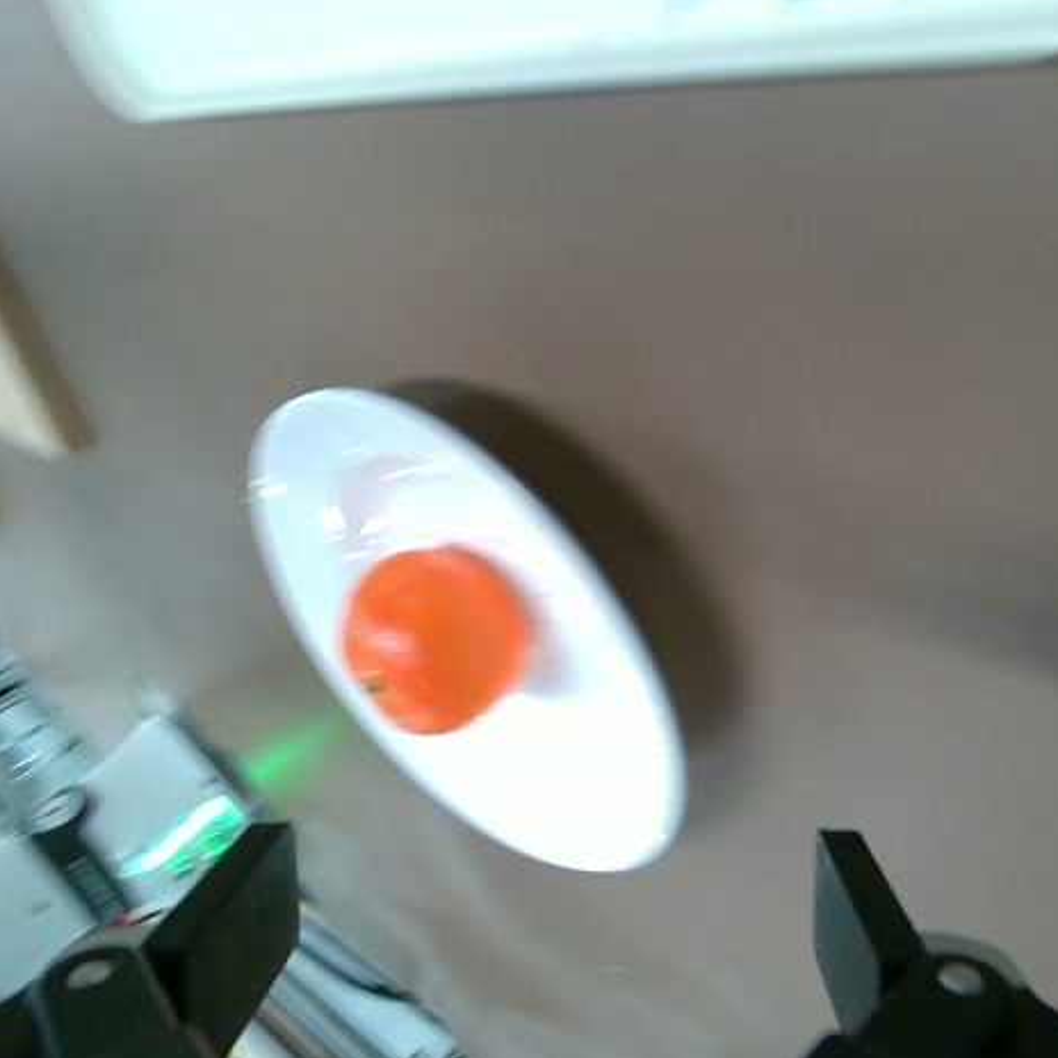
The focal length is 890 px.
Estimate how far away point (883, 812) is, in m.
0.281
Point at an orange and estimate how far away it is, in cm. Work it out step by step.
Pixel: (436, 625)
Edges: (374, 566), (493, 701)
Apparent size = √((493 - 374)² + (701 - 566)²) = 180 px
Actual size ≈ 6.6 cm
Depth = focal length · actual size / apparent size = 890 · 6.6 / 180 = 32.6 cm
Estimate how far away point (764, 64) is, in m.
0.184
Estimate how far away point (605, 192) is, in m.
0.230
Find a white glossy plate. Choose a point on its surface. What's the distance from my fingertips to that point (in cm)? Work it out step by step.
Where the fingertips would meet: pixel (563, 849), depth ≈ 16.4 cm
White glossy plate: pixel (573, 774), depth ≈ 35.7 cm
Ahead = object depth - fingertip depth = 35.7 - 16.4 = 19.3 cm
Right of the fingertips ≈ -0.9 cm
Down from the fingertips ≈ 4.0 cm
Distance = √(ahead² + right² + down²) = √(19.3² + (-0.9)² + 4.0²) = 19.7 cm
